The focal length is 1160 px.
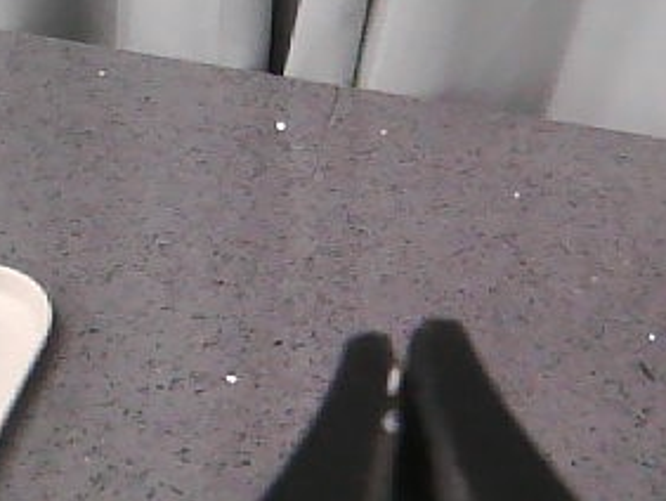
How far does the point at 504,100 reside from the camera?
698 mm

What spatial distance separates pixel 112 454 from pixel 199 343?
66 mm

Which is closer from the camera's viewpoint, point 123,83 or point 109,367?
point 109,367

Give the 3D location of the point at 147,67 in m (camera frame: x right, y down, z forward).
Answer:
(-0.106, -0.105, 0.666)

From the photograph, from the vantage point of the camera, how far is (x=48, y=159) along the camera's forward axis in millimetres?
593

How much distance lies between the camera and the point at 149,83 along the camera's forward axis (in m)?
0.654

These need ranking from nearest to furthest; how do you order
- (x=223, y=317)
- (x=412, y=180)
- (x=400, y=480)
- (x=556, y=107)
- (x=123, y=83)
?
(x=400, y=480) < (x=223, y=317) < (x=412, y=180) < (x=123, y=83) < (x=556, y=107)

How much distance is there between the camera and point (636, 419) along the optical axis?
499mm

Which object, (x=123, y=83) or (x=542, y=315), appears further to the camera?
(x=123, y=83)

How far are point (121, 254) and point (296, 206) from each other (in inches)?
3.53

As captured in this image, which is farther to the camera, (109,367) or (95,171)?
(95,171)

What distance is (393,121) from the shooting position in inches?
25.53

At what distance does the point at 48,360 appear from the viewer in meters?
0.494

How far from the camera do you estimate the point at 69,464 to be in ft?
1.498

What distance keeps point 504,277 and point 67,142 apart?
23.3cm

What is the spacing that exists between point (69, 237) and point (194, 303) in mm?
72

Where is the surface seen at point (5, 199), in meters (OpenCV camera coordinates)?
(-0.155, -0.025, 0.566)

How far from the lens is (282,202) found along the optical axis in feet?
1.919

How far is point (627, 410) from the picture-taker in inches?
19.76

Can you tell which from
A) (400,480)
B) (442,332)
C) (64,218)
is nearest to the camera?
(400,480)

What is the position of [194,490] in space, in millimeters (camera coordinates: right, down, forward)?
(-51, 88, 453)

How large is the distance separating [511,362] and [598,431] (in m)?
0.048

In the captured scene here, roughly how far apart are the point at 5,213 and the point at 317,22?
8.01 inches
